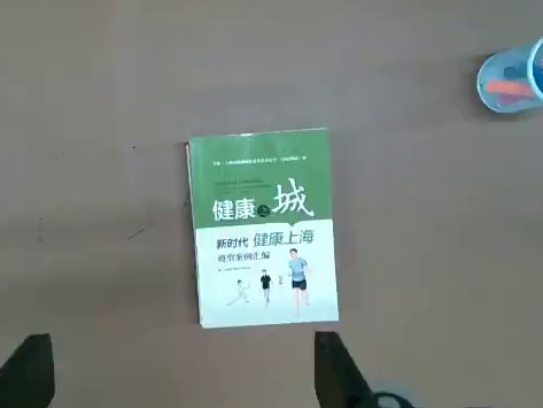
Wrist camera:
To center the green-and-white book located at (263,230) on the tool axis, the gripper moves 72 mm right and 56 mm down.
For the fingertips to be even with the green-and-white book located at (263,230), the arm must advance 396 mm.
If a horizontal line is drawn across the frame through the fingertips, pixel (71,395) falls below it.
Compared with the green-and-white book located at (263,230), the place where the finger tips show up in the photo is lower.
